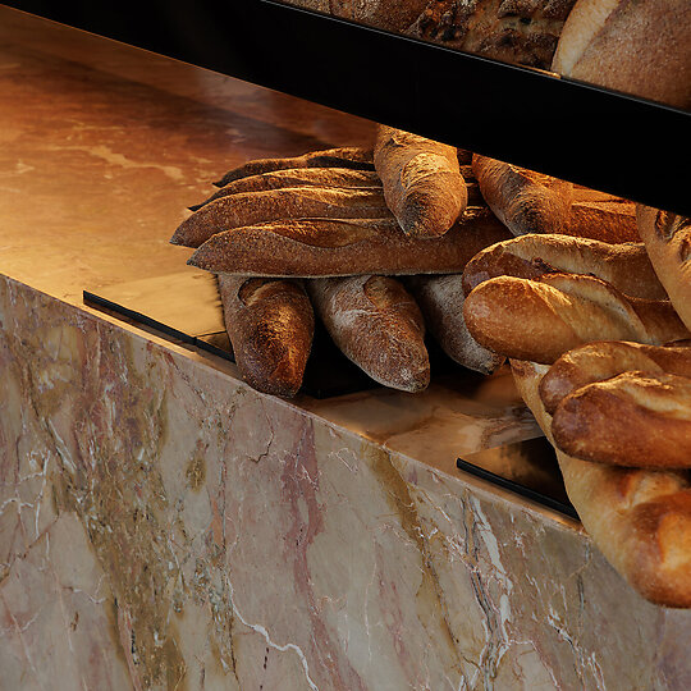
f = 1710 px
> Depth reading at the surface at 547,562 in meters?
1.57 m or so.
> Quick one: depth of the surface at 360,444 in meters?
Roughly 1.72 m.
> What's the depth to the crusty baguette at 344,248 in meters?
1.80 m.
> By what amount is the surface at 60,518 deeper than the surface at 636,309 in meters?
The gap is 0.79 m.
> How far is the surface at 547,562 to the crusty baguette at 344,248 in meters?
~0.42 m
